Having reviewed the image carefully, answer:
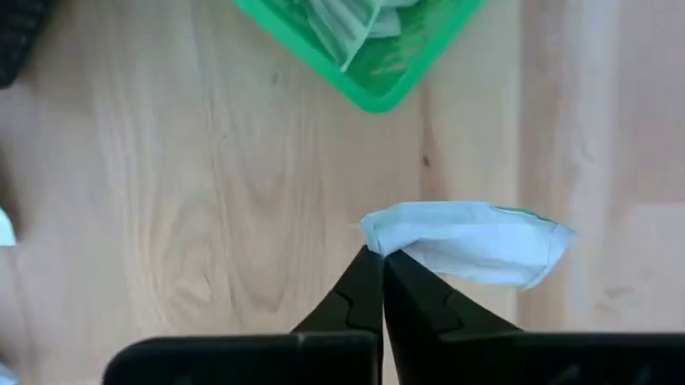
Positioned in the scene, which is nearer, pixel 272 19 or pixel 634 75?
pixel 272 19

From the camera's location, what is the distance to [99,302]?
0.517 feet

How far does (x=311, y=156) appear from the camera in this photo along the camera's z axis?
0.155 metres

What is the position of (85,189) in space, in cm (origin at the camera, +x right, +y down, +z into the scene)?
(-11.0, -0.1, 15.0)

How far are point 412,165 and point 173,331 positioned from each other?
13.4 cm

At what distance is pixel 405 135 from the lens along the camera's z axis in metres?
0.157

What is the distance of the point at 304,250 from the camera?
0.161m

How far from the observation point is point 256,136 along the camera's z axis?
0.152 meters

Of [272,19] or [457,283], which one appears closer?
[272,19]

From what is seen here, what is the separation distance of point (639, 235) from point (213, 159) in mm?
208

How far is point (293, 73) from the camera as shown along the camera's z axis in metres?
0.150

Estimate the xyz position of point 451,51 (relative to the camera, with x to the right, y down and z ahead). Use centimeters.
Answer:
(4.8, -6.2, 15.3)

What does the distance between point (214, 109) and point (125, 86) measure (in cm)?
3.7

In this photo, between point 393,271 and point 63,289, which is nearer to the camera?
point 393,271

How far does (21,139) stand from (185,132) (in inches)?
2.61

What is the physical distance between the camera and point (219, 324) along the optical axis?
163 mm

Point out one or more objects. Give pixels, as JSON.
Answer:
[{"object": "green bin", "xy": [364, 40]}, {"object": "small white packet", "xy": [466, 241]}]

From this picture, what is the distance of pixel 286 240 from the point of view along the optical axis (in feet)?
0.524
